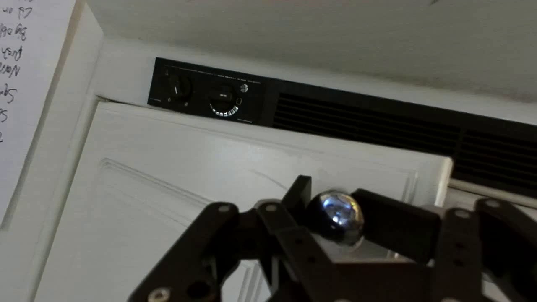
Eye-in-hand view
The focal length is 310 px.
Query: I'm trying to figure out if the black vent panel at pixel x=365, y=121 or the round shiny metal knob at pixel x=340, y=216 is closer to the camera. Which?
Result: round shiny metal knob
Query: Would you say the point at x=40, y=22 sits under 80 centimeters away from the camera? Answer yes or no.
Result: yes
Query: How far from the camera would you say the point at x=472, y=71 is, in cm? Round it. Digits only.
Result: 22
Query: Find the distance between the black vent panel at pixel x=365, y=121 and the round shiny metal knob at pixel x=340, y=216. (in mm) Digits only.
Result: 137
